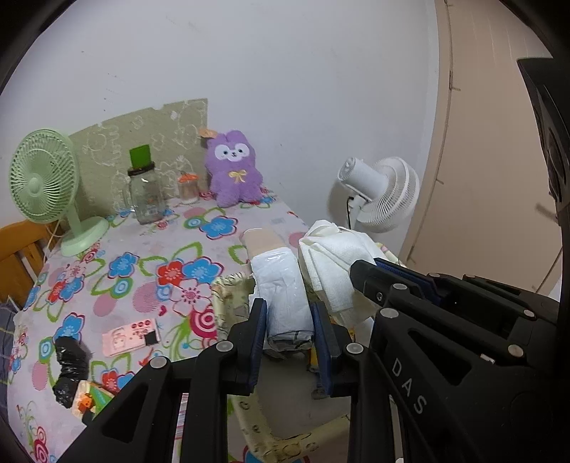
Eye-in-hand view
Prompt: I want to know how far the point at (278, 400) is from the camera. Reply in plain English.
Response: The image puts the point at (278, 400) at a depth of 180 millimetres.

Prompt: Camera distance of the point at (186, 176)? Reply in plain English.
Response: The z-distance from the camera to the point at (186, 176) is 489 millimetres.

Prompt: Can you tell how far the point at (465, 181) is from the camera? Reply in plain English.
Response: As far as I can tell, the point at (465, 181) is 733 millimetres from the camera.

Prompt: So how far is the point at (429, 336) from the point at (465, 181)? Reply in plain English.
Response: Between the point at (429, 336) and the point at (465, 181), the distance is 1090 millimetres.

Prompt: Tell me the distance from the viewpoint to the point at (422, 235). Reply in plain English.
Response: The distance between the camera and the point at (422, 235) comes out to 1069 millimetres.

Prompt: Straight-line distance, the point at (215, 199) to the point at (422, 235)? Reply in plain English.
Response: Straight-line distance, the point at (215, 199) to the point at (422, 235): 1082 millimetres.

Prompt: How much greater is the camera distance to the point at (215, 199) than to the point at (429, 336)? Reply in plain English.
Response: With the point at (429, 336) set to zero depth, the point at (215, 199) sits at 506 millimetres.

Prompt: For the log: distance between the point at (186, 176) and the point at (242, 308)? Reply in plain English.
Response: distance from the point at (186, 176) to the point at (242, 308) is roughly 424 millimetres

